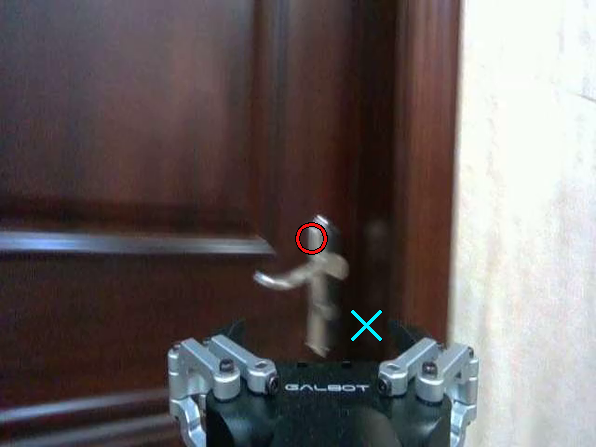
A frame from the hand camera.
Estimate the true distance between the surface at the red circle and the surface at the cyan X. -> approximately 116 mm
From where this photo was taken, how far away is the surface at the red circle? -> approximately 430 mm
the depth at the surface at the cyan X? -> approximately 413 mm
